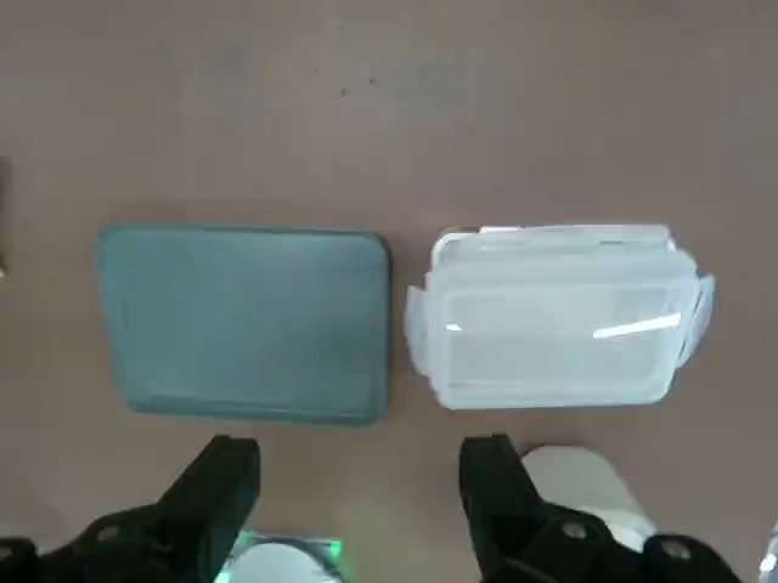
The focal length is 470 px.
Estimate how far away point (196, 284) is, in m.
0.564
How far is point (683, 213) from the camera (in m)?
0.502
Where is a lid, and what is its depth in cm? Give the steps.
Position in the image: (236, 322)
Opposite edges: (106, 319), (387, 329)
Size in pixels = √((387 - 106)² + (329 - 319)²) = 281 px
Real size ≈ 35.6 cm
Distance = focal length · real size / size in pixels = 470 · 35.6 / 281 = 59.5 cm
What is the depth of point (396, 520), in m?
0.645
